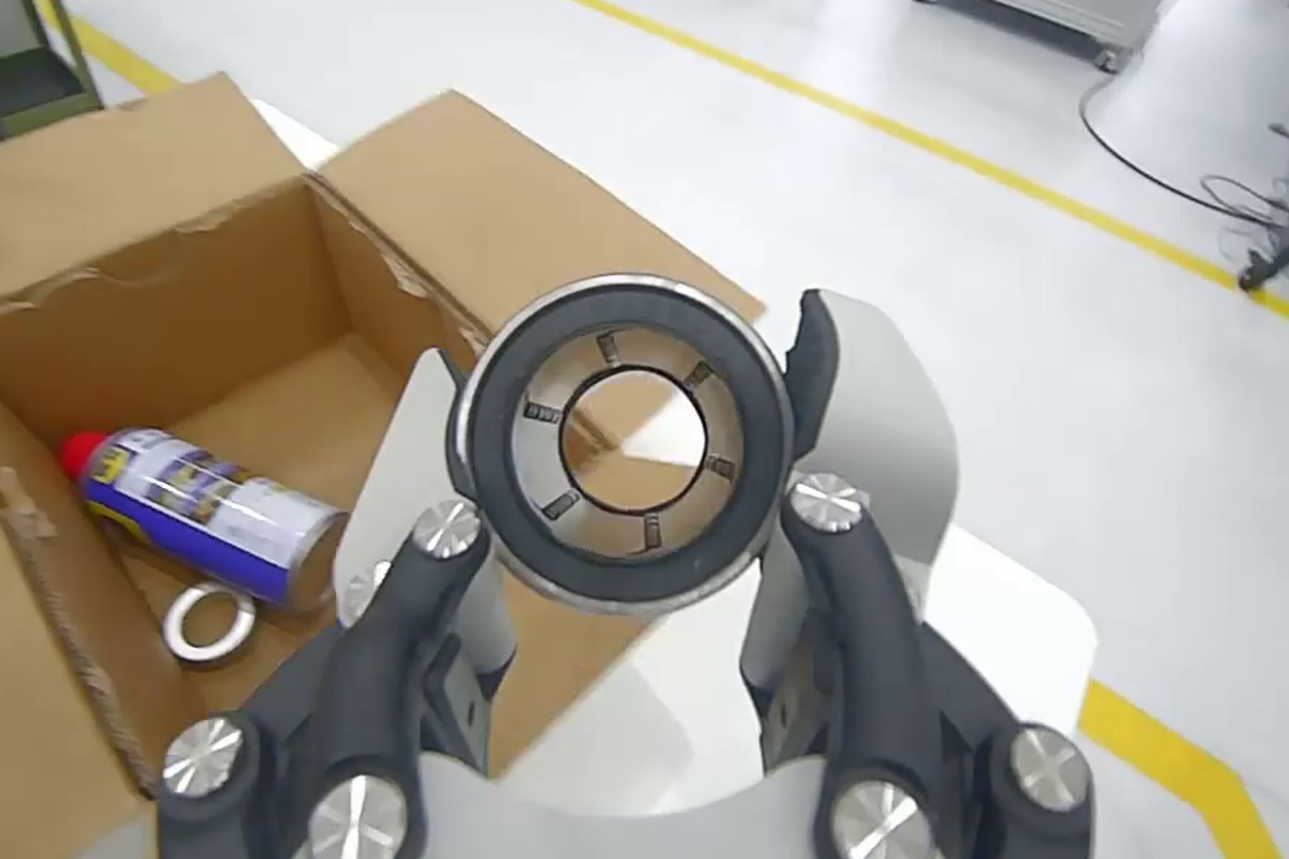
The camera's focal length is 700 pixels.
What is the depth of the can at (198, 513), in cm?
39.2
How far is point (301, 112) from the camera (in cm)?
194.0
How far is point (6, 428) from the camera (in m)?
0.39
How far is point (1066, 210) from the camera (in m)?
2.03
